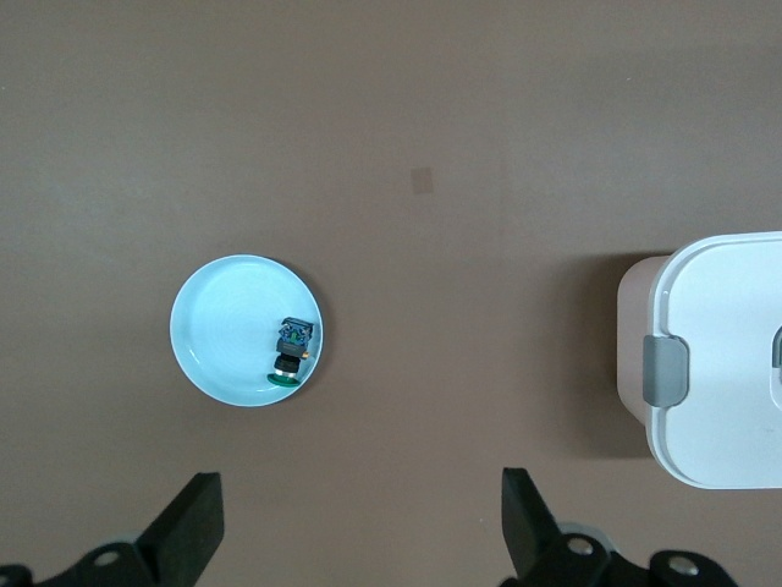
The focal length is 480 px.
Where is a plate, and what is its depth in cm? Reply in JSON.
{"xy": [232, 306], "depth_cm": 57.7}
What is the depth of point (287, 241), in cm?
57.0
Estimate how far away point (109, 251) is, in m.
0.57
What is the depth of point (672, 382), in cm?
42.5
